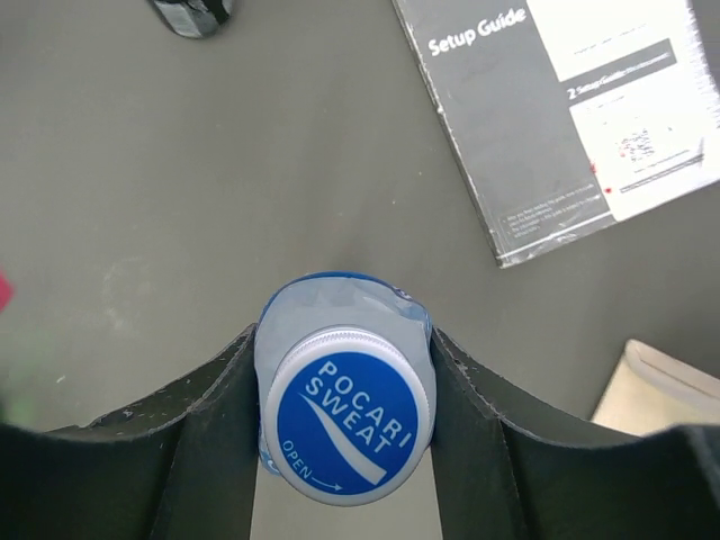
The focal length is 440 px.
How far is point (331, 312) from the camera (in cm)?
12.3
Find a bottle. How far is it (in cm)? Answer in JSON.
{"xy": [196, 19], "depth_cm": 27.9}
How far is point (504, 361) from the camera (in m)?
0.32
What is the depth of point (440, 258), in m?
0.32
